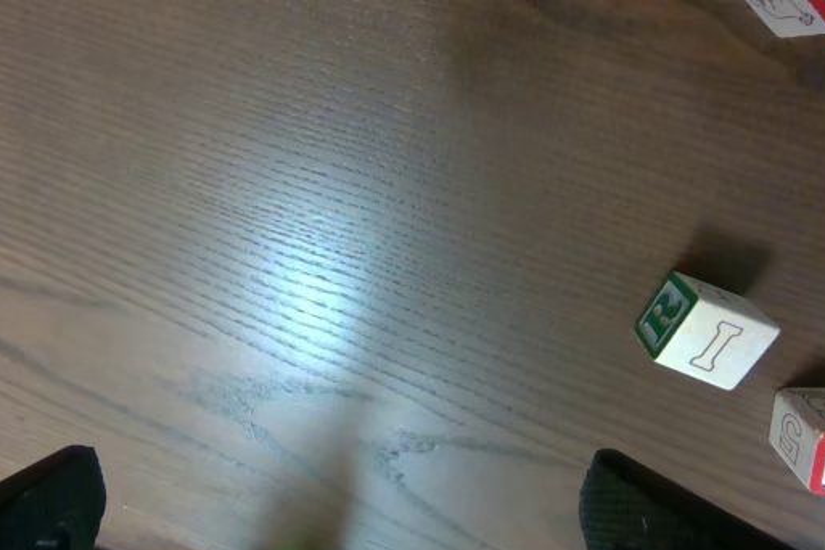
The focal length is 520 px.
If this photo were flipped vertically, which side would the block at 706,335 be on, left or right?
right
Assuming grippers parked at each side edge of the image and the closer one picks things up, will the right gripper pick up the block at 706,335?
yes
